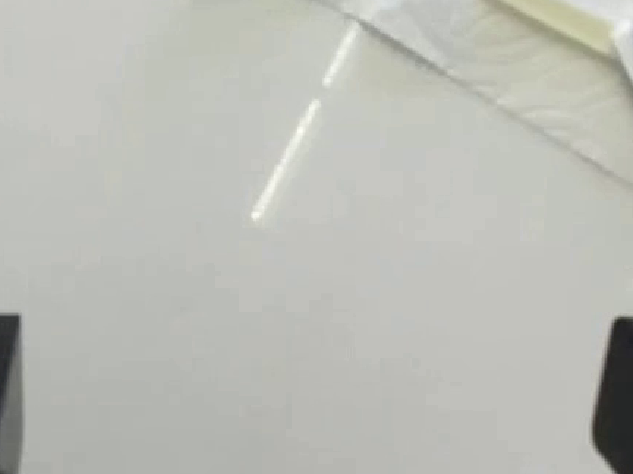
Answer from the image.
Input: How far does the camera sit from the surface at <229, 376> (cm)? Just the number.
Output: 33.7
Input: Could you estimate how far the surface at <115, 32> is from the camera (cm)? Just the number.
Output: 33.3
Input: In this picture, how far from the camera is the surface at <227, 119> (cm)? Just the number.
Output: 33.9
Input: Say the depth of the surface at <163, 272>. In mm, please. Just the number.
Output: 334
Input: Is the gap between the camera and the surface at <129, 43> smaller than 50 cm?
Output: Yes.
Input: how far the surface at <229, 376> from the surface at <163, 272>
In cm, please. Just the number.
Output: 3.9
